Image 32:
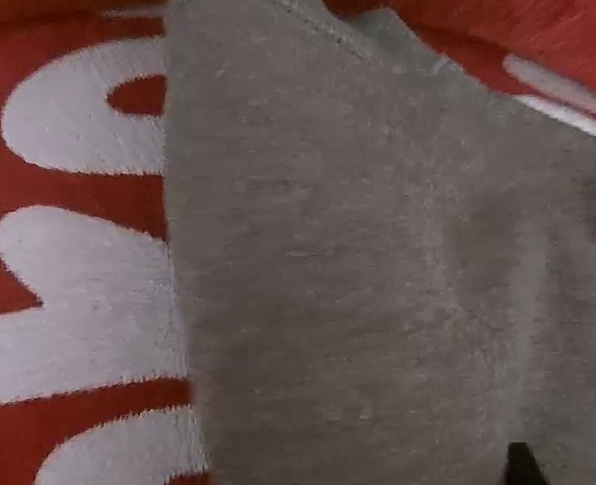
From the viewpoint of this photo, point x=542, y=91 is twenty-four centimetres away.
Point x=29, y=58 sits seventeen centimetres from the camera.
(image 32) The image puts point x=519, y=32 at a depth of nineteen centimetres.
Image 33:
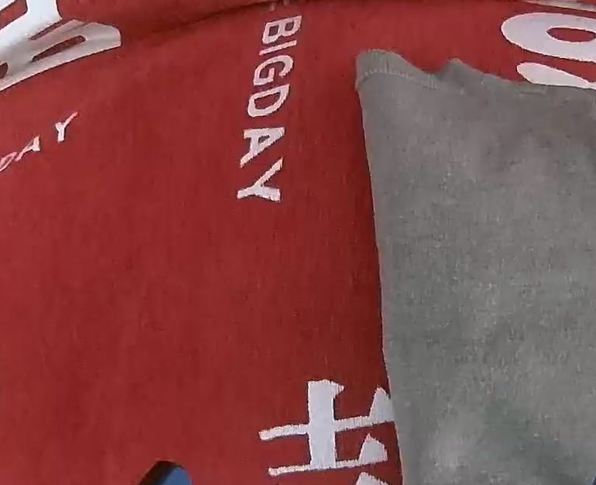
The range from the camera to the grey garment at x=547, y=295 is twenty-four centimetres.
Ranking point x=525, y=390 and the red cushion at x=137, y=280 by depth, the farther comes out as the red cushion at x=137, y=280.
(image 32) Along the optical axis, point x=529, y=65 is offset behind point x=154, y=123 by seven centimetres.
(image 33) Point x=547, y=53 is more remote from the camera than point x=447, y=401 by eleven centimetres.
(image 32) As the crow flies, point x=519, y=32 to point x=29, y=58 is twenty-one centimetres.
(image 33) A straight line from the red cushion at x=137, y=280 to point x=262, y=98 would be eighteen centimetres long.
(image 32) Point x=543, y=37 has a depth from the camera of nineteen centimetres.
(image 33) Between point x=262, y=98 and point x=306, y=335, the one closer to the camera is point x=306, y=335.
